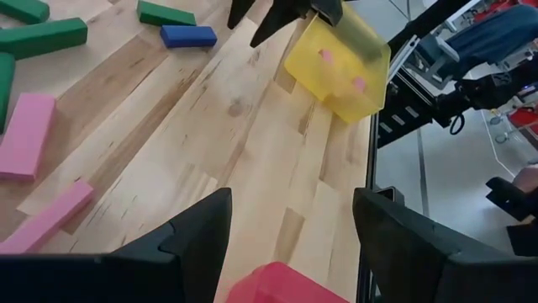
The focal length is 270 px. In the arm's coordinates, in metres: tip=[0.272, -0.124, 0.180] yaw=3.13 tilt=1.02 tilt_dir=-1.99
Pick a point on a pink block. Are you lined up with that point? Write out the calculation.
Pink block: pixel (36, 231)
Going straight down, the gripper lands at: (168, 268)
Gap right in the image ≈ -0.101 m
Gap up in the image ≈ 0.013 m
Image right, in the arm's axes = (cos(yaw), sin(yaw)) = (cos(3.13), sin(3.13)) = (-1.000, 0.012)
Image up, in the arm's axes = (-sin(yaw), cos(yaw)) = (-0.012, -1.000)
Move = gap right · image right + gap up · image up = -0.101 · (-1.000, 0.012) + 0.013 · (-0.012, -1.000) = (0.101, -0.014) m
New position = tip + move = (0.272, -0.124) + (0.101, -0.014) = (0.373, -0.138) m
Distance to move = √(0.101² + (-0.014)²) = 0.102 m
Lined up (within 0.02 m)? 0.102 ≥ 0.02, so no
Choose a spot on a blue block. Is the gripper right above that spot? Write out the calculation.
Blue block: pixel (180, 36)
Going straight down, the gripper lands at: (168, 268)
Gap right in the image ≈ -0.045 m (measured in the arm's xy plane; from this camera angle, the point appears right of the landing spot)
Gap up in the image ≈ 0.275 m
Image right, in the arm's axes = (cos(yaw), sin(yaw)) = (cos(3.13), sin(3.13)) = (-1.000, 0.012)
Image up, in the arm's axes = (-sin(yaw), cos(yaw)) = (-0.012, -1.000)
Move = gap right · image right + gap up · image up = -0.045 · (-1.000, 0.012) + 0.275 · (-0.012, -1.000) = (0.042, -0.276) m
New position = tip + move = (0.272, -0.124) + (0.042, -0.276) = (0.314, -0.400) m
Distance to move = √(0.042² + (-0.276)²) = 0.279 m
Lined up (within 0.02 m)? 0.279 ≥ 0.02, so no
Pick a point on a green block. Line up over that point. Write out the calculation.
Green block: pixel (29, 41)
Going straight down, the gripper lands at: (168, 268)
Gap right in the image ≈ -0.167 m
Gap up in the image ≈ 0.176 m
Image right, in the arm's axes = (cos(yaw), sin(yaw)) = (cos(3.13), sin(3.13)) = (-1.000, 0.012)
Image up, in the arm's axes = (-sin(yaw), cos(yaw)) = (-0.012, -1.000)
Move = gap right · image right + gap up · image up = -0.167 · (-1.000, 0.012) + 0.176 · (-0.012, -1.000) = (0.165, -0.178) m
New position = tip + move = (0.272, -0.124) + (0.165, -0.178) = (0.437, -0.302) m
Distance to move = √(0.165² + (-0.178)²) = 0.243 m
Already lined up (within 0.02 m)? 0.243 ≥ 0.02, so no
